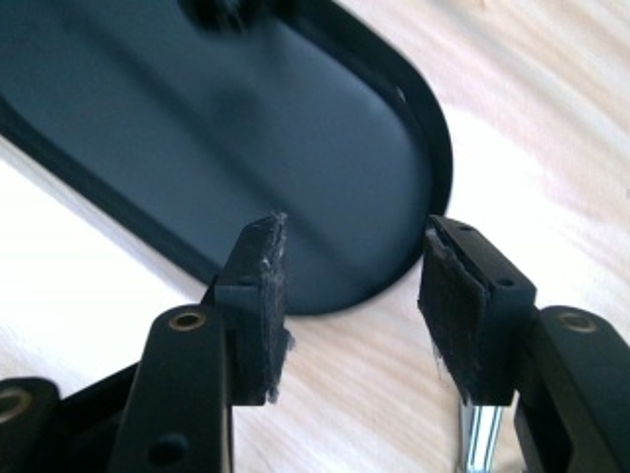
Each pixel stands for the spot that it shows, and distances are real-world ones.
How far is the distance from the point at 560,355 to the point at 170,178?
21.0cm

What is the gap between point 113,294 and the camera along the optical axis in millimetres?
226

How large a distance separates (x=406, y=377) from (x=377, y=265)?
6.4 centimetres

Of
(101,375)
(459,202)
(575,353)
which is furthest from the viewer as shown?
(459,202)

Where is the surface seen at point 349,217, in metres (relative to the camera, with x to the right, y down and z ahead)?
(0.019, -0.010, 0.237)

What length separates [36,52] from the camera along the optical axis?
233mm

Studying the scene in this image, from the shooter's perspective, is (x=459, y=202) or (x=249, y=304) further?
(x=459, y=202)

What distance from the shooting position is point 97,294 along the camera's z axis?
8.89 inches

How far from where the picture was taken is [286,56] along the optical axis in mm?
242

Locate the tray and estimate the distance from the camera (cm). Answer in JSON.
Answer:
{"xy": [430, 127], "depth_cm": 23.4}

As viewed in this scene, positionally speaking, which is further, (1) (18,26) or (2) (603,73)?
(2) (603,73)

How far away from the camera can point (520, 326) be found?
0.074 metres

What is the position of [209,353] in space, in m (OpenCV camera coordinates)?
(-0.016, 0.018, 0.064)

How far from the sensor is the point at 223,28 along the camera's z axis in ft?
0.789

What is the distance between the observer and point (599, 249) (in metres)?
0.251

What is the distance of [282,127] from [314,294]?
0.094 m

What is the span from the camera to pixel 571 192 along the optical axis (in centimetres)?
25.3

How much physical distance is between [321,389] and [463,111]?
179 millimetres
